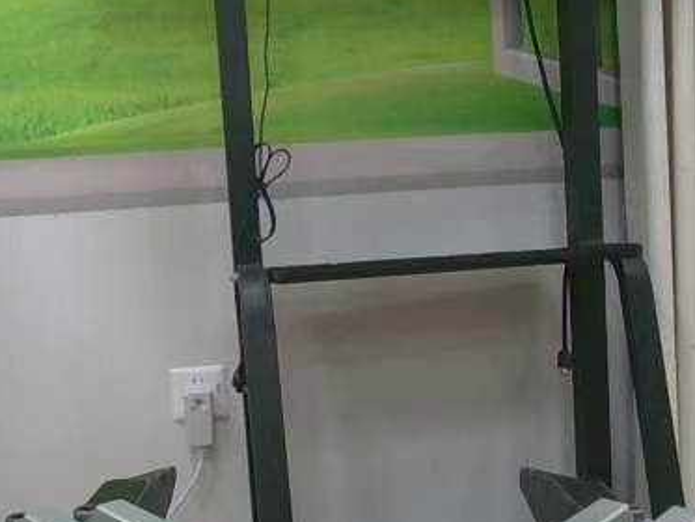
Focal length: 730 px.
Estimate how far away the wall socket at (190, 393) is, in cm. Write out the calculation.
Real size ~ 9.1 cm
Endpoints: (170, 393), (228, 393)
Size in the image = 228 - 170 = 58 px
Depth = focal length * real size / size in the image = 730 * 9.1 / 58 = 114.5 cm
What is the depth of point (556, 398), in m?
1.249
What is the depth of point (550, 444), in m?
1.256
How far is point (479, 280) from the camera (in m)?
1.211
